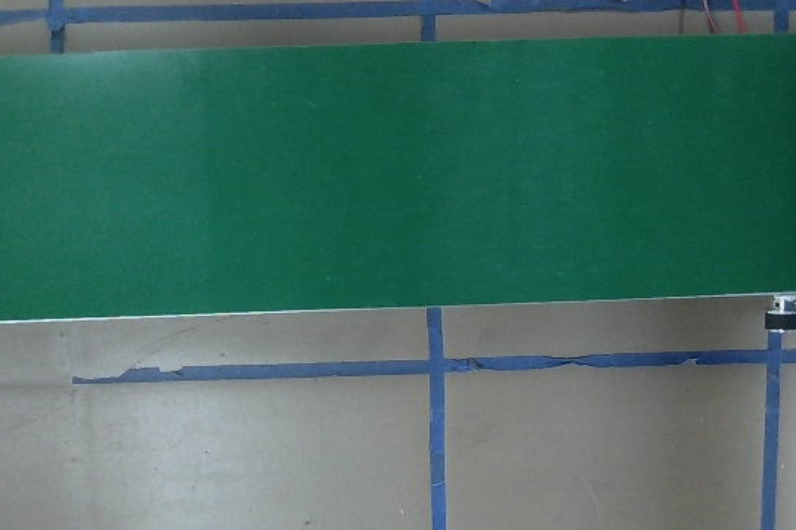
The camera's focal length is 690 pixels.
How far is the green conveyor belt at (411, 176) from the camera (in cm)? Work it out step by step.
Physical span ≈ 14.7 cm
Edge pixels: (407, 45), (416, 305)
Apparent span = √((416 − 407)² + (305 − 45)²) = 260 px
Depth = focal length × physical span ÷ apparent span = 690 × 14.7 ÷ 260 = 39.0 cm
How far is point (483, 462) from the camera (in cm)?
48.7
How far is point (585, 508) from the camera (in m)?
0.492
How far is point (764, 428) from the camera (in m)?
0.489
